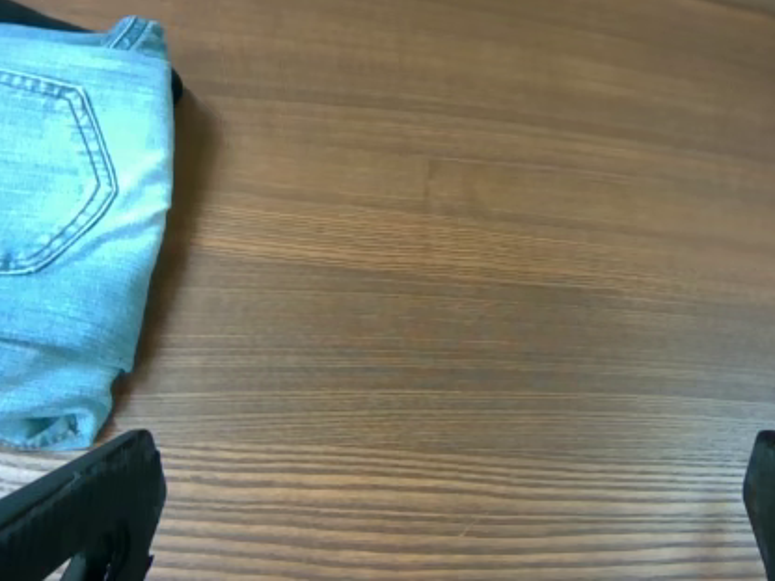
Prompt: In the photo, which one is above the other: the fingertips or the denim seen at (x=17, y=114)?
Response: The denim seen at (x=17, y=114).

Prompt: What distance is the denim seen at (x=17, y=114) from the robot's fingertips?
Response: Approximately 35.9 cm.

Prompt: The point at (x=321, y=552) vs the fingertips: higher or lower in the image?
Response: Lower.

